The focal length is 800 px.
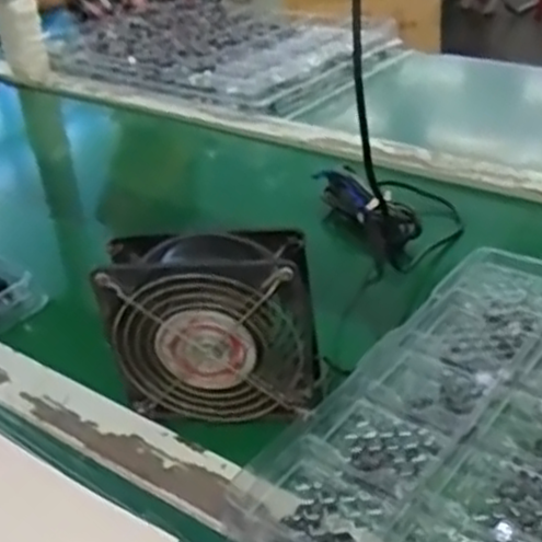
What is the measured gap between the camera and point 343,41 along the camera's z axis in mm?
1173

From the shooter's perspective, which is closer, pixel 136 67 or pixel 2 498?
pixel 2 498

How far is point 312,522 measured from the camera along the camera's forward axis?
404mm

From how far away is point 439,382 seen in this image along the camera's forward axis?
1.637 feet

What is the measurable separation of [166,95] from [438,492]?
786 mm

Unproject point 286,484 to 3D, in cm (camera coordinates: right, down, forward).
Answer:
(0.8, 11.2, 42.3)

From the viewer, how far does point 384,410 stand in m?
0.472

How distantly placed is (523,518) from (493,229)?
0.351 meters

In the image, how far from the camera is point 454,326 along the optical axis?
54.6 cm

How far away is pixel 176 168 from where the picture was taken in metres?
1.797

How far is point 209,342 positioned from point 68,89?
2.512 ft

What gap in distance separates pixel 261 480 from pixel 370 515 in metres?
0.058

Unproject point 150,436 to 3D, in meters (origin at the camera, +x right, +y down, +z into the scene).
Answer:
(-0.074, 0.101, 0.498)

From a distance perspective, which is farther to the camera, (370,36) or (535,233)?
(370,36)

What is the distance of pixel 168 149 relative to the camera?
5.785 ft

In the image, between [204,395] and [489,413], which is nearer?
[489,413]

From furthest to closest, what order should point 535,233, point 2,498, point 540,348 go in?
1. point 535,233
2. point 540,348
3. point 2,498

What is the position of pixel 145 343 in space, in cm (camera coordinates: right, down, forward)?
(-7.6, 4.4, 49.2)

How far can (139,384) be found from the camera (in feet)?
1.691

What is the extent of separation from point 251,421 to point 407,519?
14.6 cm

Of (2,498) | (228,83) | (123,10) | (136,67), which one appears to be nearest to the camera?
(2,498)

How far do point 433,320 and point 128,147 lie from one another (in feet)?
4.313

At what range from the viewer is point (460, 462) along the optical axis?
426 millimetres
